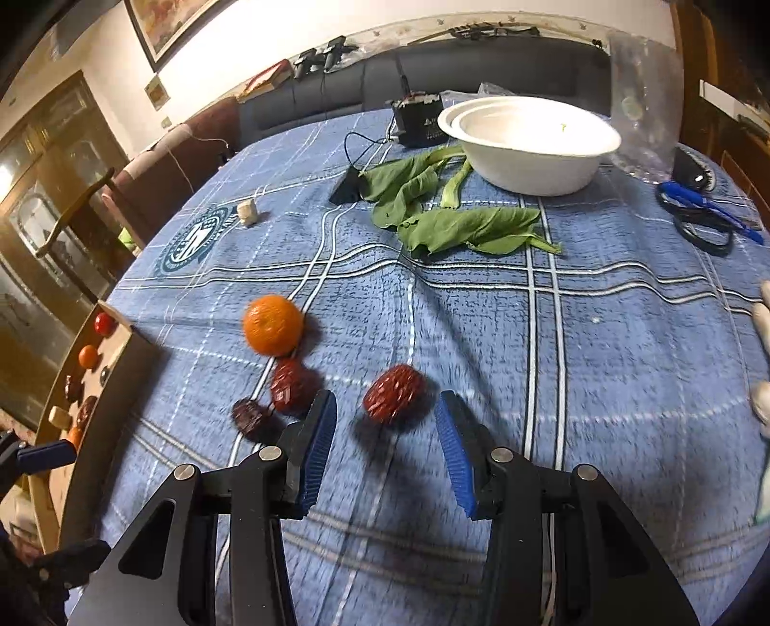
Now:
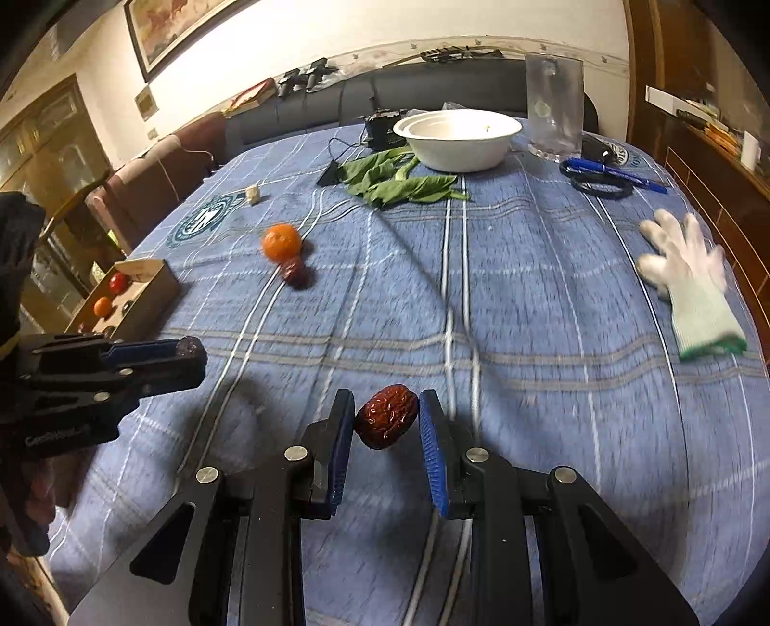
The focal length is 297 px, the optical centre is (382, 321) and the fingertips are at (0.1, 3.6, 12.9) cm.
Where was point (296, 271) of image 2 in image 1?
[293, 380]
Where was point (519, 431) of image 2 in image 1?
out of view
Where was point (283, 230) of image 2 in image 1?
[271, 309]
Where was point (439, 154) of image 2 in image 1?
[506, 168]
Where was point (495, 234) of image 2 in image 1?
[604, 334]
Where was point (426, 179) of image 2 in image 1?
[495, 213]
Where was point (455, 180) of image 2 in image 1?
[537, 216]
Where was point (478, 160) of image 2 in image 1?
[561, 180]
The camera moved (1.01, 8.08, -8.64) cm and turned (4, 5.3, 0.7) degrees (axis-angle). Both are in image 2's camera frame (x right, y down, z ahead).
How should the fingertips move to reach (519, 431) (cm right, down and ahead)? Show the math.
Match in image 1: out of view, so can't triangulate
Depth by eye ≈ 11.7 cm
Right of the camera ≈ 6.2 cm
Down from the camera ≈ 5.0 cm
Offset = (right, down, depth) - fingertips = (6.2, 5.0, 11.7) - (0.1, 3.6, 12.9) = (6.1, 1.4, -1.2) cm
If I closed now, would that point be between the fingertips? no
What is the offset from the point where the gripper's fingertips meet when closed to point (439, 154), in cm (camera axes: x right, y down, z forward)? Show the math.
Match in image 1: (506, 168)
Lens distortion: too large to triangulate
Depth by eye ≈ 26.6 cm
Right of the camera ≈ 5.8 cm
Down from the camera ≈ -17.0 cm
Offset = (right, down, depth) - fingertips = (5.8, -17.0, 26.6) - (0.1, 3.6, 12.9) = (5.7, -20.6, 13.7) cm
If I closed now, would that point be between the fingertips? no
